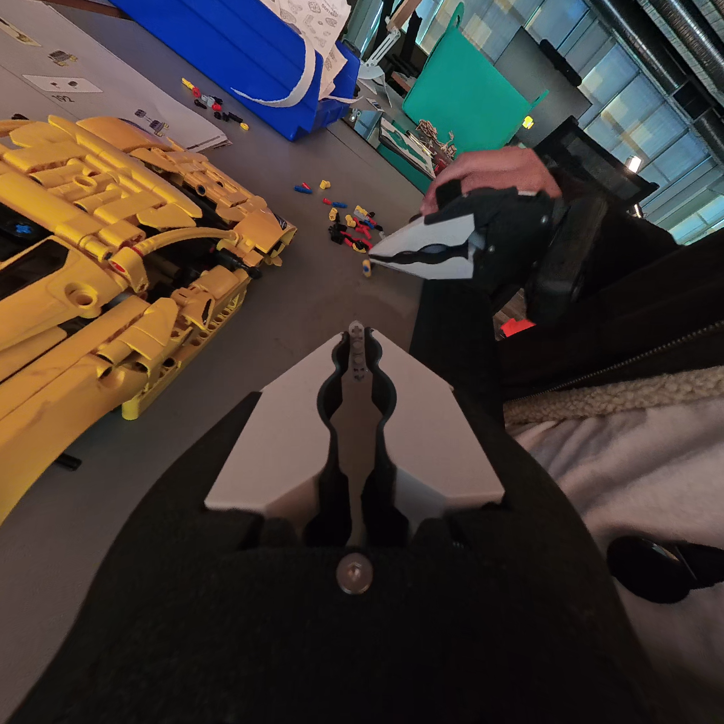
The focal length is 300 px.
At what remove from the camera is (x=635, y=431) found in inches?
9.13

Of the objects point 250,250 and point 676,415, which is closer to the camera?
point 250,250

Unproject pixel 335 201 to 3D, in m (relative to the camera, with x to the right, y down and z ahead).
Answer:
(-0.035, -0.210, 0.398)

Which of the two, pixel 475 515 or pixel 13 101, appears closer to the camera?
pixel 475 515

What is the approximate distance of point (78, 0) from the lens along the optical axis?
1.072ft

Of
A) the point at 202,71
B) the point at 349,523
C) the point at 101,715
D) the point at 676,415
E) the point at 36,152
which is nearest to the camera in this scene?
the point at 101,715

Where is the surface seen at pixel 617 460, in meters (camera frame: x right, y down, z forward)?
(0.192, 0.074, 0.228)

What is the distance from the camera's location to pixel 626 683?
0.130ft

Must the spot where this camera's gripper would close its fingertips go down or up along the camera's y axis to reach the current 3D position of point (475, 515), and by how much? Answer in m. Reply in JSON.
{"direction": "down", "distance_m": 0.046}

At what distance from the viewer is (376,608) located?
4.6 centimetres

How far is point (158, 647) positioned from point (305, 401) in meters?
0.06

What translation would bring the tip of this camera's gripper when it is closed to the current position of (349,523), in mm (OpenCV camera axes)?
(-7, 107, 22)

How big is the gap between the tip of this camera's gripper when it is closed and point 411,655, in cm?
12.4

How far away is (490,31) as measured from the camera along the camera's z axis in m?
4.94

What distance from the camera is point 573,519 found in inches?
2.42

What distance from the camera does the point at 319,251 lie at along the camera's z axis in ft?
1.03

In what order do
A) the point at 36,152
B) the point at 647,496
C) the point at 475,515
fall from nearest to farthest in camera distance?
the point at 475,515
the point at 36,152
the point at 647,496

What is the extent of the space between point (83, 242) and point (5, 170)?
0.04 m

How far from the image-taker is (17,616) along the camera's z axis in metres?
0.10

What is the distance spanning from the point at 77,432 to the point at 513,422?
13.89 inches

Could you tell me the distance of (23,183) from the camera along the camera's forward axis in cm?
10.8

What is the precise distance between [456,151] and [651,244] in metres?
0.99

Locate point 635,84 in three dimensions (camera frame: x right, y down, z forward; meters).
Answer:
(4.257, -4.310, 4.720)

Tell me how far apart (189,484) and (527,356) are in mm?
366

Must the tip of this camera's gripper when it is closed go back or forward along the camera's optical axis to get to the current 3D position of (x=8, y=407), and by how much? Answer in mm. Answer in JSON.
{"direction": "back", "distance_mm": 63}

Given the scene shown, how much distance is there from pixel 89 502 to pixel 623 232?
19.89 inches
